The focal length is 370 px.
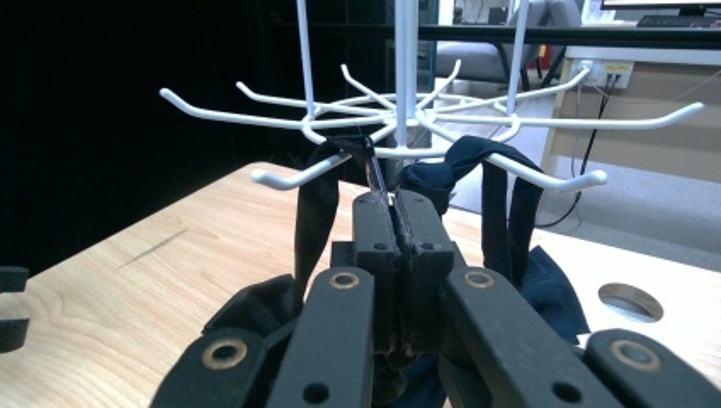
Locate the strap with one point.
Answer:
(315, 204)

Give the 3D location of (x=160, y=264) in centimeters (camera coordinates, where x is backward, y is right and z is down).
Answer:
(-40.8, -22.1, 6.8)

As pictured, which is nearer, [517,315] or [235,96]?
[517,315]

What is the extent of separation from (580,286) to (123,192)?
118.1cm

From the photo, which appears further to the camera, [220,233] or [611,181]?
[611,181]

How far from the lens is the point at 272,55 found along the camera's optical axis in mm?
1338

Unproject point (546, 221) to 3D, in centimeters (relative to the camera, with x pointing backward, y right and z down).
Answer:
(-155.7, 79.0, 7.7)

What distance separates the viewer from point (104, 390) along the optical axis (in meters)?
0.28

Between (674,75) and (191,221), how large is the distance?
137.3 centimetres

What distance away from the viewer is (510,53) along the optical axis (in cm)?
284.7

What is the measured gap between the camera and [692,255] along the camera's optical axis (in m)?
1.35

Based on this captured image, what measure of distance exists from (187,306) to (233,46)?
46.45 inches

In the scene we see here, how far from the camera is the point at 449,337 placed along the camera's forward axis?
0.08 m

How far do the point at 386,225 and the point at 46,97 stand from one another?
1116mm

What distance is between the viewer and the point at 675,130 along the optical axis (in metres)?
1.16

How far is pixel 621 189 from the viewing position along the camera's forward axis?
1767mm

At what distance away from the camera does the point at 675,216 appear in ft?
5.11

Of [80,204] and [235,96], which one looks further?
[235,96]
